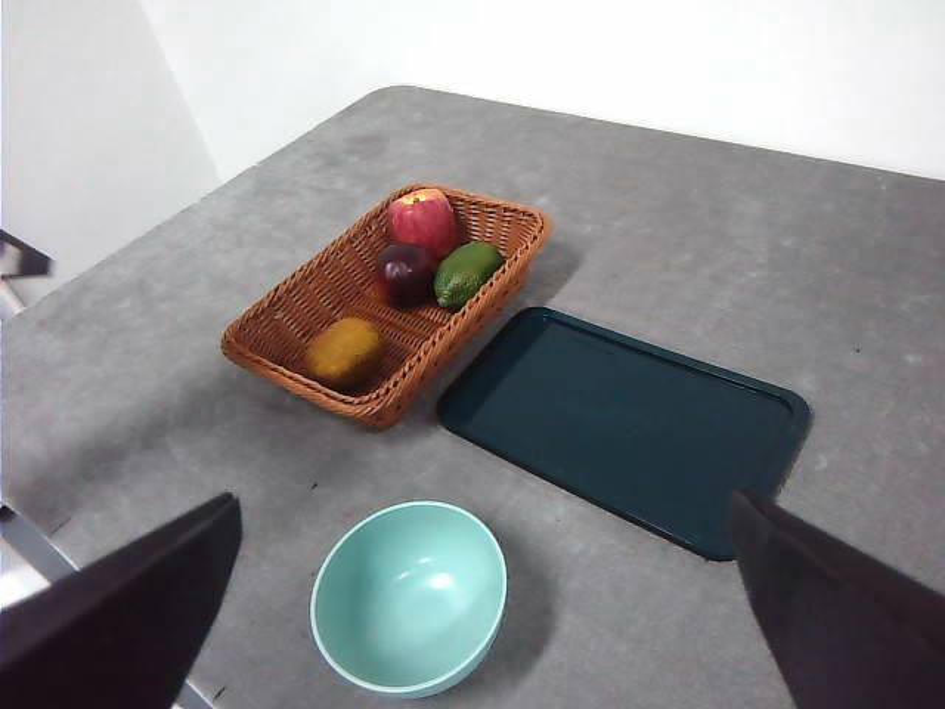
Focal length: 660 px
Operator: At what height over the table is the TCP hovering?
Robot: 12.8in
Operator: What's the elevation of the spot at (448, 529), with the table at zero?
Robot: 1.5in
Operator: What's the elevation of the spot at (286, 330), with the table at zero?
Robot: 1.2in
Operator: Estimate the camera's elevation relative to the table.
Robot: 17.0in
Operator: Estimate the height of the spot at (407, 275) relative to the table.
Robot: 2.2in
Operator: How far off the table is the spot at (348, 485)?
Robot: 0.0in
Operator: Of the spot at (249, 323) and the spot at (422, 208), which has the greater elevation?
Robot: The spot at (422, 208)
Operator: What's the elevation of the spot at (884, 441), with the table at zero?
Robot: 0.0in
